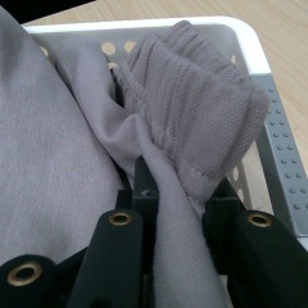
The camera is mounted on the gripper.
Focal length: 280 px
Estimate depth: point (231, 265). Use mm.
73

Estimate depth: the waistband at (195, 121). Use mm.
83

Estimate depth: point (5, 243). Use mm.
102

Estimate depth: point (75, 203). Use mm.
117

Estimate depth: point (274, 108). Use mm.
129

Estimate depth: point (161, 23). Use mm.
157

